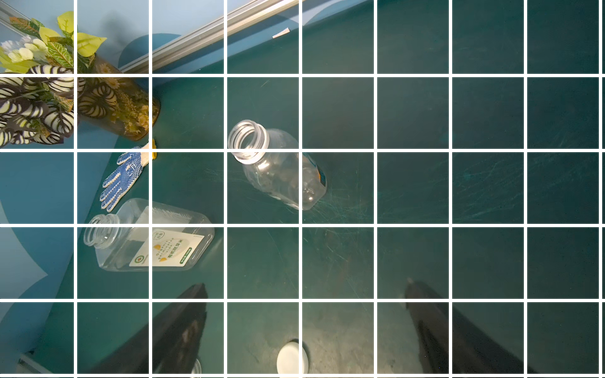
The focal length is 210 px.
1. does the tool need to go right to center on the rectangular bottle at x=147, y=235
No.
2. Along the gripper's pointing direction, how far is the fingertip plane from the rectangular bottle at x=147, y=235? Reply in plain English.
Around 168mm to go.
